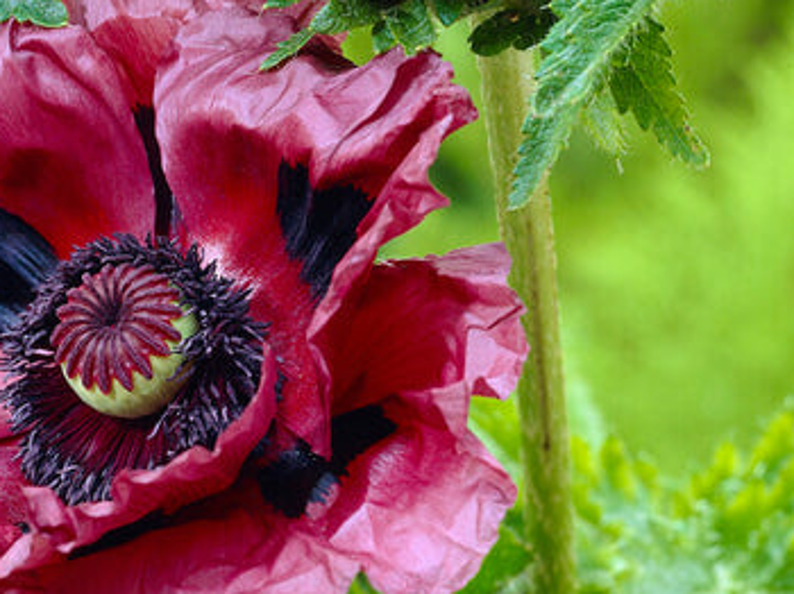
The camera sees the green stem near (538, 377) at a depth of 50 cm.
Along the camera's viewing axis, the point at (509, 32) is 45 cm out.
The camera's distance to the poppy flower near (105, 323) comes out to 47 cm.
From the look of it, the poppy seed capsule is 47 cm from the camera.
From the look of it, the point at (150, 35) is 47 cm from the camera.
